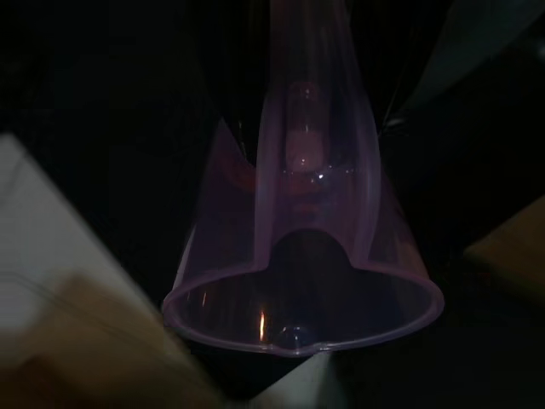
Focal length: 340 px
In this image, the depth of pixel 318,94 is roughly 8 centimetres.
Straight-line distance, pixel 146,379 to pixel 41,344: 25 centimetres.
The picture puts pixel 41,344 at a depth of 77 centimetres.
